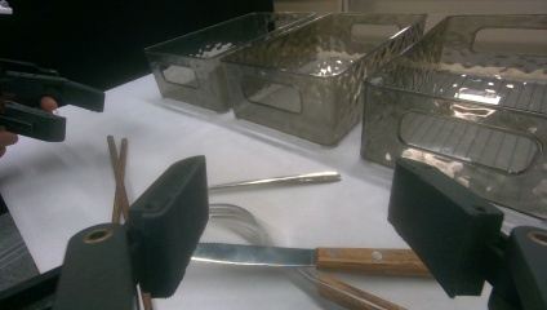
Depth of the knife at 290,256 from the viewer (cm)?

17.6 cm from the camera.

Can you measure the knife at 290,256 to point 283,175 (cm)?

Approximately 9.9 cm.

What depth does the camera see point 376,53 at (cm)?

Its depth is about 29.6 cm.

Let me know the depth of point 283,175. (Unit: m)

Close to 0.264 m.

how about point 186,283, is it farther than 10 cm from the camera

Yes

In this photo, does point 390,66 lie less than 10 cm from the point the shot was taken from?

No

